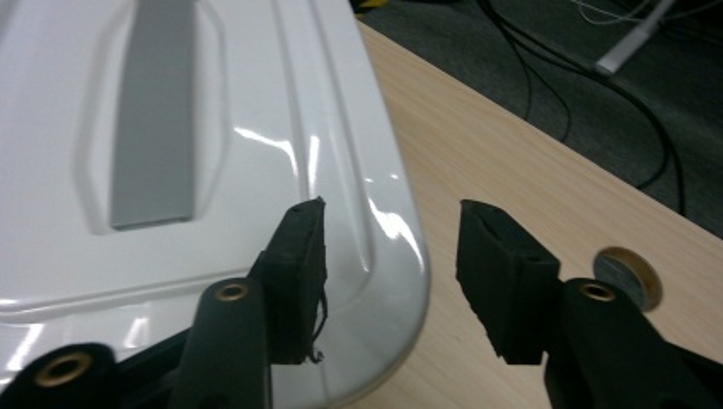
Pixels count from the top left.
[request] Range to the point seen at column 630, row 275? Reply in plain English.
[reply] The point seen at column 630, row 275 sits 27.5 centimetres from the camera.
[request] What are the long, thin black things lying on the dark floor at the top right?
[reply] cables
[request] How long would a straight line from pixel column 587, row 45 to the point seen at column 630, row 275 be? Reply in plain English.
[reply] The point seen at column 630, row 275 lies at a distance from pixel column 587, row 45 of about 150.9 centimetres.
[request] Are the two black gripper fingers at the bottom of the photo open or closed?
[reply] open
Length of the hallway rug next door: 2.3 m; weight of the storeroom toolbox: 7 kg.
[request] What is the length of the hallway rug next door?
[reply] 2.3 m
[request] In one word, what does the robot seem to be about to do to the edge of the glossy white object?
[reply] grasp
